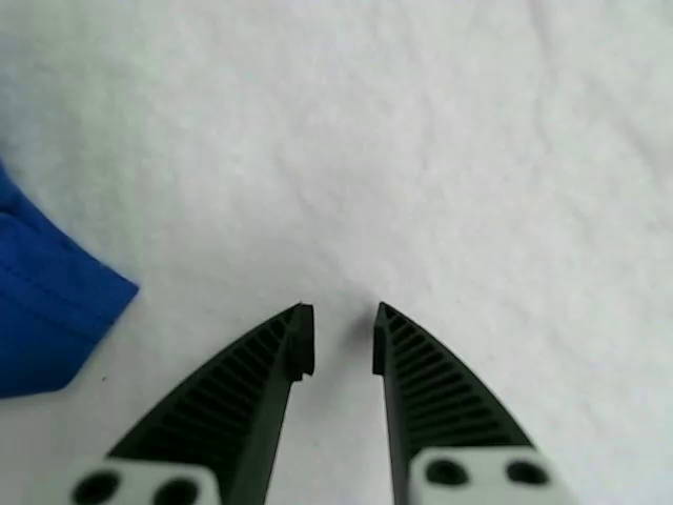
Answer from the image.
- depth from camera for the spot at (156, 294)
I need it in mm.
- ~144 mm
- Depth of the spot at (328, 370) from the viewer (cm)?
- ~14.2 cm
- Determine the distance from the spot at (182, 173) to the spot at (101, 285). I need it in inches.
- ~1.6 in
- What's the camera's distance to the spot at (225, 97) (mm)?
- ~134 mm
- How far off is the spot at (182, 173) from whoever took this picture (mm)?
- ~138 mm
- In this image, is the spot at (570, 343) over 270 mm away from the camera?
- no
